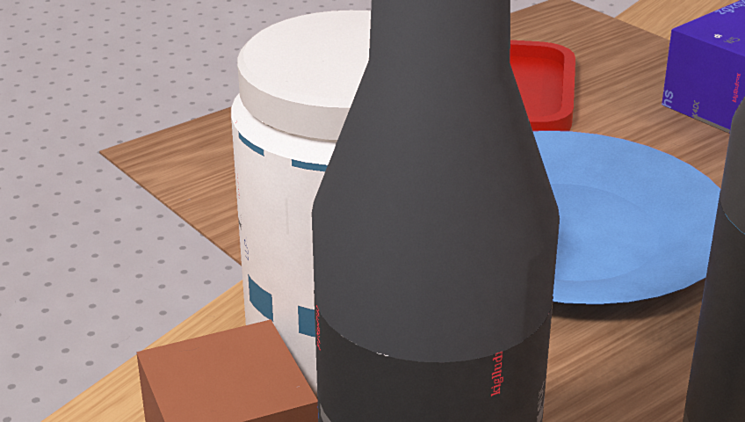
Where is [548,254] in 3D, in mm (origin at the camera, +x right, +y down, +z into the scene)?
(41, 10, 292)

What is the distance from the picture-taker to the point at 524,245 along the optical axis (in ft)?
0.930

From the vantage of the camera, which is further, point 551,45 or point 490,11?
point 551,45

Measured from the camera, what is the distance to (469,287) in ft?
0.917

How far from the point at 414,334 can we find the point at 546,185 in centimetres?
4.7

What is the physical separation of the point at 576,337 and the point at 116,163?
24.5 cm

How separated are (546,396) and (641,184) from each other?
150 millimetres

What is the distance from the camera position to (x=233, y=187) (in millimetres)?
583

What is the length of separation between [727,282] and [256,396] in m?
0.145

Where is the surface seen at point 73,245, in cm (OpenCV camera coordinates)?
(-42.3, 4.9, 176.9)

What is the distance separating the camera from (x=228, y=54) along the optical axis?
232.4cm

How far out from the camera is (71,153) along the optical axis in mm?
2000

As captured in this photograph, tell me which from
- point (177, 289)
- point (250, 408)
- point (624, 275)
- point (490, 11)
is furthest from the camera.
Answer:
point (177, 289)

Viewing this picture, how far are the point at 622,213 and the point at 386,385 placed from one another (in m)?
0.282

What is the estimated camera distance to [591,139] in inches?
23.29

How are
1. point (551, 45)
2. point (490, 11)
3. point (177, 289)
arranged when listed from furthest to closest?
point (177, 289)
point (551, 45)
point (490, 11)

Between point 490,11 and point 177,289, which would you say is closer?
point 490,11

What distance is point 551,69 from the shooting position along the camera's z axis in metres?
0.685

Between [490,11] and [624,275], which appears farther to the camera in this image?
[624,275]

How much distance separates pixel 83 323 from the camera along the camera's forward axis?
161.1 cm

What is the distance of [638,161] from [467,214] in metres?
0.319

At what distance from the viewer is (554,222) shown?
11.59 inches

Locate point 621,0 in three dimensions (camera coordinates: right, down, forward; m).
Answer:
(0.506, -0.428, 2.542)
